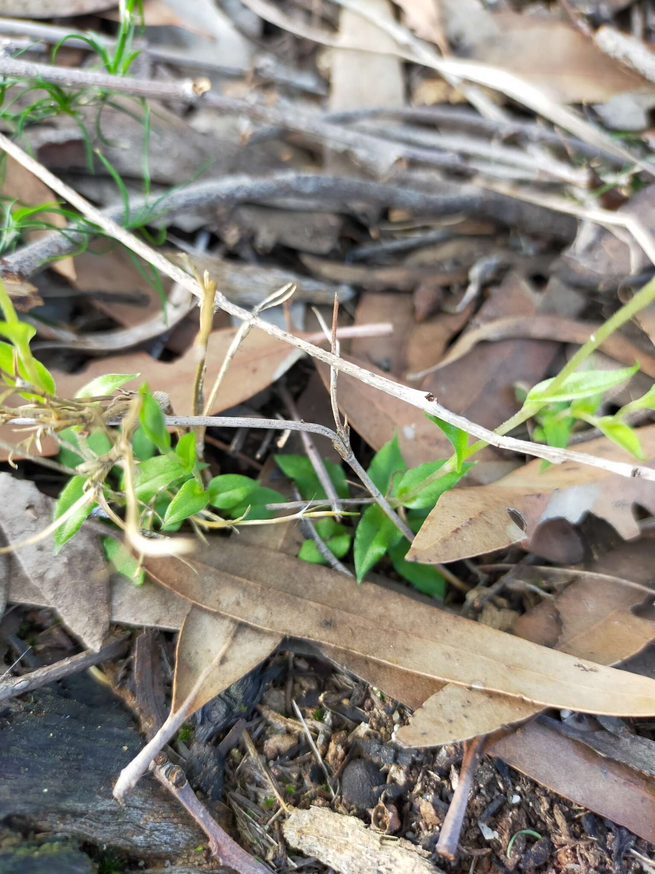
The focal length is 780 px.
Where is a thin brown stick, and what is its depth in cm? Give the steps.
Location: (460, 797)
Opposite edges: (444, 857), (479, 734)
Span in pixels = √((479 - 444)² + (857 - 734)²) = 128 px
Actual span ≈ 2.7 cm
Distance from the camera = focal length · actual span / span in pixels = 780 · 2.7 / 128 = 16.5 cm
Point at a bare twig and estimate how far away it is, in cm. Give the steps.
Location: (311, 452)
Opposite edges: (281, 386), (337, 511)
Span in pixels = √((337 - 281)² + (511 - 386)²) = 137 px
Actual span ≈ 3.6 cm
Distance from the camera = focal length · actual span / span in pixels = 780 · 3.6 / 137 = 20.5 cm
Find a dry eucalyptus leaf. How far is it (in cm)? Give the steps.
Location: (208, 652)
Opposite edges: (173, 684), (259, 628)
Span in pixels = √((259 - 173)² + (684 - 628)²) = 103 px
Actual span ≈ 2.4 cm
Distance from the camera = focal length · actual span / span in pixels = 780 · 2.4 / 103 = 18.2 cm
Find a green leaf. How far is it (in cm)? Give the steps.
Location: (579, 386)
Opposite edges: (526, 398), (639, 368)
Span in pixels = √((639 - 526)² + (398 - 368)²) = 117 px
Actual span ≈ 2.4 cm
Distance from the camera = focal length · actual span / span in pixels = 780 · 2.4 / 117 = 16.0 cm
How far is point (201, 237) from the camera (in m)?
0.244
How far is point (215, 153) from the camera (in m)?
0.246
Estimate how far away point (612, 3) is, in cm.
26.6
